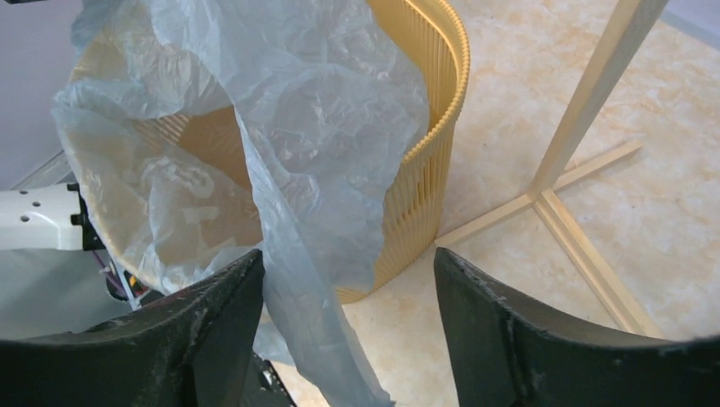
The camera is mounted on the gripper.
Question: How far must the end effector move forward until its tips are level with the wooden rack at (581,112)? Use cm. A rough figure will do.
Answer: 15 centimetres.

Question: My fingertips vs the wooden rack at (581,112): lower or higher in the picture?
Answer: Lower.

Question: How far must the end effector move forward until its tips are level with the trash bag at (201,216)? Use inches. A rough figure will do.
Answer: 3 inches.

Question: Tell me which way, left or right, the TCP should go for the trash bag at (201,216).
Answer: Left.

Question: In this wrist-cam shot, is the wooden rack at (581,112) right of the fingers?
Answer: Yes.

